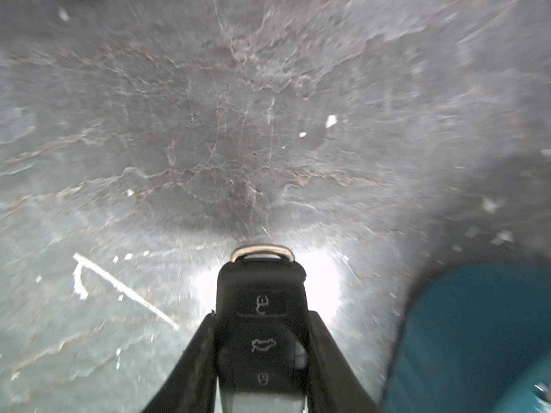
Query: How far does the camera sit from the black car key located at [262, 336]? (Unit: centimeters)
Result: 7.6 centimeters
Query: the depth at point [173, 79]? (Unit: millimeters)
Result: 105 millimeters
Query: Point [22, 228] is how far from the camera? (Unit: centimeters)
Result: 11.3 centimeters
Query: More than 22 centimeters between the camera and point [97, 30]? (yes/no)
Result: No
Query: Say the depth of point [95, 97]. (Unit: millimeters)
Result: 103 millimeters
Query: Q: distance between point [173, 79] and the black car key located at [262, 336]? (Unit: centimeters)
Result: 11.0 centimeters
